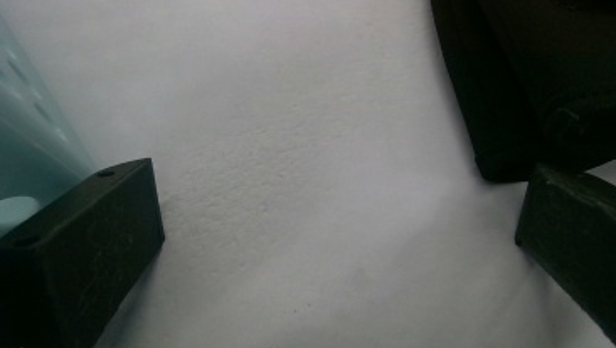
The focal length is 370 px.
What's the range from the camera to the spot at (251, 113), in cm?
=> 11.2 centimeters
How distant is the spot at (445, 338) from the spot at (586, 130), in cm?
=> 5.5 centimeters
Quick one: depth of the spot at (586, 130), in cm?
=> 6.9 centimeters
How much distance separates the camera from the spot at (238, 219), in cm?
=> 9.7 centimeters
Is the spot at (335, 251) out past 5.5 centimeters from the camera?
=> yes
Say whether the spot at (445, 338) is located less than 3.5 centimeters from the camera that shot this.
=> no
